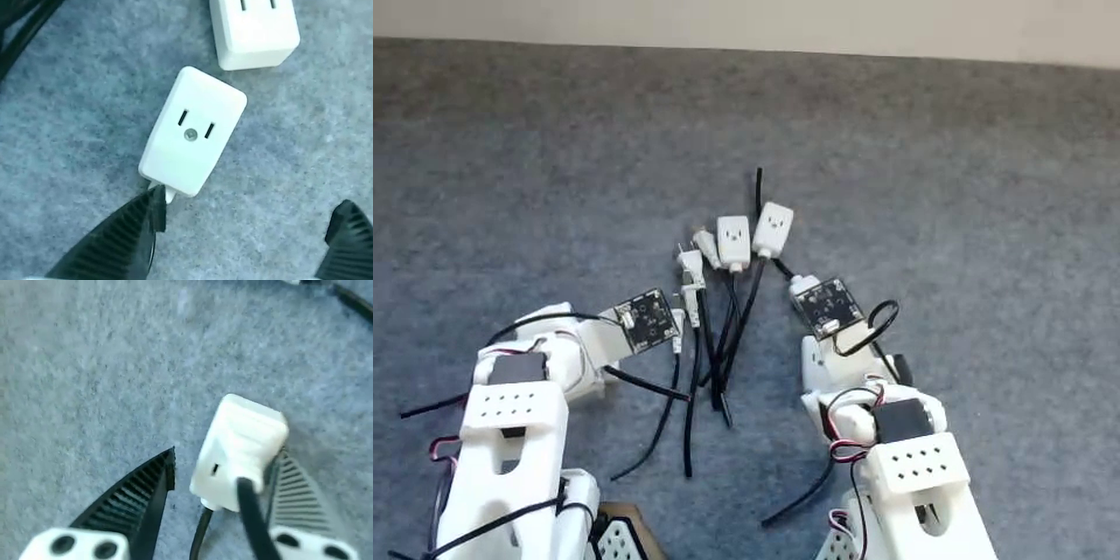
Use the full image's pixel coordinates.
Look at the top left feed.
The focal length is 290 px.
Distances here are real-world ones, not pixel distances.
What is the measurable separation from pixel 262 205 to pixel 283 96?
5.6 cm

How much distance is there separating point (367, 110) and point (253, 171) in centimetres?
6.9

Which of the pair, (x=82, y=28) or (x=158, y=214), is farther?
(x=82, y=28)

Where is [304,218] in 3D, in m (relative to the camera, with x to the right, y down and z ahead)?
(0.061, 0.040, 0.148)

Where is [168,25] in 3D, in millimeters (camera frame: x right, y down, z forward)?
(-9, -56, 143)

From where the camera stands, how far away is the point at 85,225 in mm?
140

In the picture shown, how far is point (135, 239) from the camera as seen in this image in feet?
0.310

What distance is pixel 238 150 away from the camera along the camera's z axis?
146 mm

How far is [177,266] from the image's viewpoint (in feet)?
0.469

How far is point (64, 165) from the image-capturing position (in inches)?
5.45

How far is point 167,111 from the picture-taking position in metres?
0.121

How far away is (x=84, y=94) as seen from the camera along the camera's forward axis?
0.139 meters

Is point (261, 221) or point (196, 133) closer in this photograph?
point (196, 133)

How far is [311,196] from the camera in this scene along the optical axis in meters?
0.149

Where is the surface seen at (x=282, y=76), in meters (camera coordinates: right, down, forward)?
(0.049, -0.032, 0.148)

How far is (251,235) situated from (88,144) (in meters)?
0.093

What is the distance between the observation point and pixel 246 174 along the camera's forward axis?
0.146m

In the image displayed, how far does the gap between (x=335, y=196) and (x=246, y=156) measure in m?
0.052

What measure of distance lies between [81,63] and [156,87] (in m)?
0.037

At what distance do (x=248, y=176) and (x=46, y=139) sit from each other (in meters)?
0.100
